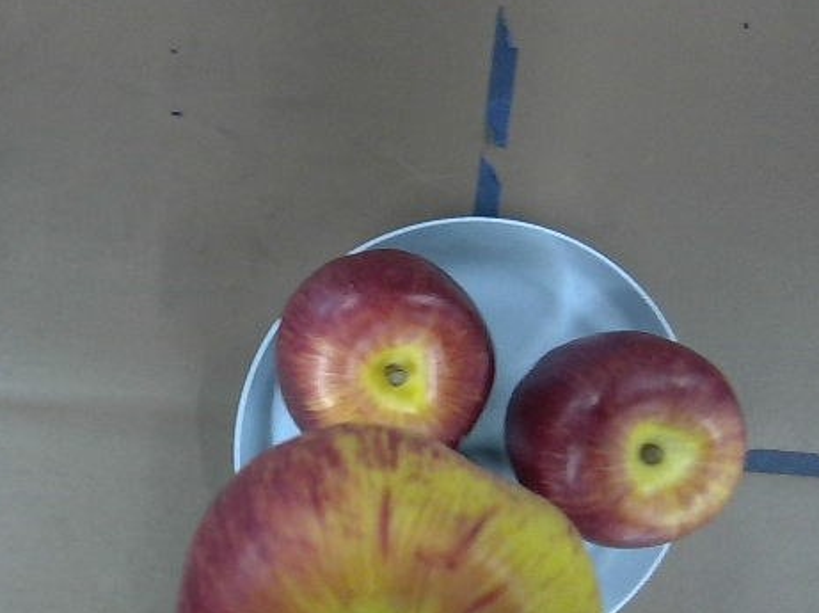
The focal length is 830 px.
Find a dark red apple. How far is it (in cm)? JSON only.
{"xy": [626, 430], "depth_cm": 27.0}
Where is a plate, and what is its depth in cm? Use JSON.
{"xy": [542, 288], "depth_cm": 33.0}
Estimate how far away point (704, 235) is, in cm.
33.5
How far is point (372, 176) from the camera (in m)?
0.331
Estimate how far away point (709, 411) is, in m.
0.270
